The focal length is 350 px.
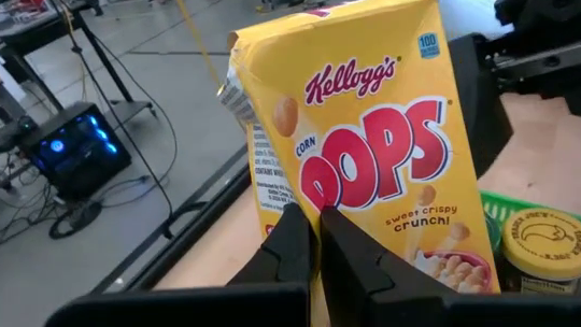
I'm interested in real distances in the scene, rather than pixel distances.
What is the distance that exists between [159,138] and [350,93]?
2.703m

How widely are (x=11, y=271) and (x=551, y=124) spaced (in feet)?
8.000

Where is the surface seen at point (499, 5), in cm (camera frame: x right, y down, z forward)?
(10.8, -8.1, 18.0)

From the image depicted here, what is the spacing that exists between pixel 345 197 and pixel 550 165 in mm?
407

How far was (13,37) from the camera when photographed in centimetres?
200.4

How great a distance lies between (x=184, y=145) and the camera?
2422 millimetres

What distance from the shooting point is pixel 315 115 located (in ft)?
0.347

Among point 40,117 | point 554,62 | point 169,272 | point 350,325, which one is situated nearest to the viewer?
point 350,325

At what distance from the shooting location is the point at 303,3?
421.4 cm

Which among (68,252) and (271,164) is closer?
(271,164)

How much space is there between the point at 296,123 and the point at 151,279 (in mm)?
393

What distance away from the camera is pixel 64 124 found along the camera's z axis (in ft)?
6.653

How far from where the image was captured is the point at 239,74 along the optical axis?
0.100 metres

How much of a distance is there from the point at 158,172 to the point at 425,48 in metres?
2.310

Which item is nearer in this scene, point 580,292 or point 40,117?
point 580,292

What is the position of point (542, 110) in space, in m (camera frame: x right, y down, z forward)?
(0.343, -0.073, 0.476)

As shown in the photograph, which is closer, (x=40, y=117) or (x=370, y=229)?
(x=370, y=229)

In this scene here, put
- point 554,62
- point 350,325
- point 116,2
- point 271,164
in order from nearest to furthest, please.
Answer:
1. point 350,325
2. point 271,164
3. point 554,62
4. point 116,2

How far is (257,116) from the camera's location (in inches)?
4.02

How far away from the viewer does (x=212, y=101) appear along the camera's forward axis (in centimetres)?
285.3

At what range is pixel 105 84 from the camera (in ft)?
10.751

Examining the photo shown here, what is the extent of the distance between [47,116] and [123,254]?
1286 millimetres

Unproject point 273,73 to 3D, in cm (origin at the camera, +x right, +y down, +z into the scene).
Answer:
(-0.5, -2.6, 10.1)
